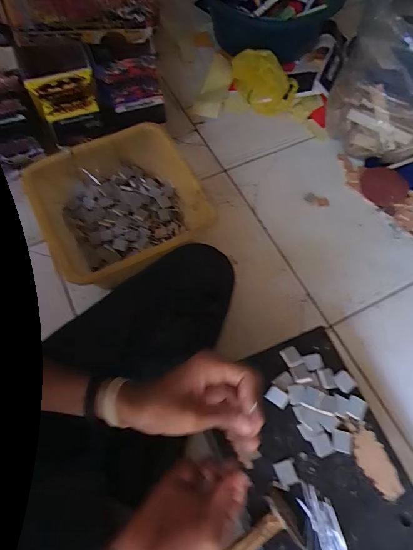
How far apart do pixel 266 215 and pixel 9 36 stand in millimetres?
587

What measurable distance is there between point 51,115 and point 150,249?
35.6 cm

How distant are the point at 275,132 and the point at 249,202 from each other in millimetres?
201

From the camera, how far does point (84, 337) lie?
546 millimetres

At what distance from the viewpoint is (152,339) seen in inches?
21.63

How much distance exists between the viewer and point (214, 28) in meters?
1.08

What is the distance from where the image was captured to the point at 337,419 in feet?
1.56

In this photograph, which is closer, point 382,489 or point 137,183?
point 382,489

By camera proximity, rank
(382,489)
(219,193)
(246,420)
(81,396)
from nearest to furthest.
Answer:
(246,420)
(81,396)
(382,489)
(219,193)

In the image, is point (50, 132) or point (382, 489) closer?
point (382, 489)

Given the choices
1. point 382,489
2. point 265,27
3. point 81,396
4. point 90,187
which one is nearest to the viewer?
point 81,396

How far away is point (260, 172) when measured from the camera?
0.81 metres

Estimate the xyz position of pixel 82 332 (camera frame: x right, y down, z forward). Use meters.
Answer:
(-0.182, 0.085, 0.549)

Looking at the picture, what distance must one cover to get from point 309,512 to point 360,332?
13.25 inches

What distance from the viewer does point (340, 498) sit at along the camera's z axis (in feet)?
1.46

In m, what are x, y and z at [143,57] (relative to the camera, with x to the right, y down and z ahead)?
(-0.120, -0.417, 0.717)

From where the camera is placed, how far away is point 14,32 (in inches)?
26.50

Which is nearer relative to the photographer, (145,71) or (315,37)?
(145,71)

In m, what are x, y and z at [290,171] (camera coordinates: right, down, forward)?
(0.183, -0.225, 0.815)

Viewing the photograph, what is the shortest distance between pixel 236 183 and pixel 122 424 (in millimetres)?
569

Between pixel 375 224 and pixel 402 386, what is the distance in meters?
0.32

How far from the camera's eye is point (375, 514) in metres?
0.44

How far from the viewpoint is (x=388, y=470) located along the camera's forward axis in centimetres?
46.1
